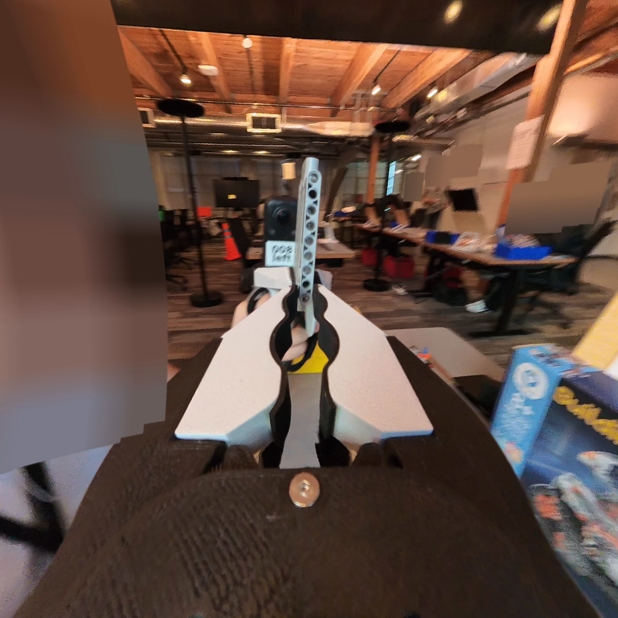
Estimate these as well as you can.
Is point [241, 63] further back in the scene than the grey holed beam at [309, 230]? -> yes
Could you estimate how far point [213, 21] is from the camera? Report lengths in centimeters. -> 212.4
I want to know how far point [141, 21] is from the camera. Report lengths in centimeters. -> 211.2
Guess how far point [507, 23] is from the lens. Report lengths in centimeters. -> 230.0
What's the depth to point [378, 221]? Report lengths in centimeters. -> 459.1
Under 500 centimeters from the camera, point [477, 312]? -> yes
